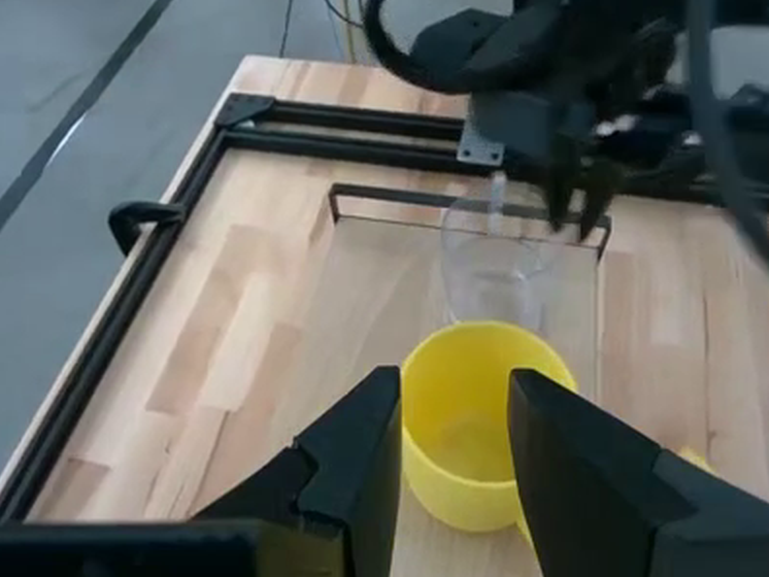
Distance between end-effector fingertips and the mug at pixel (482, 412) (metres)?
0.27 metres.

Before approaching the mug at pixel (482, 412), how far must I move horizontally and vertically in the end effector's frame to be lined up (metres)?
Right 0.04 metres, then down 0.14 metres.

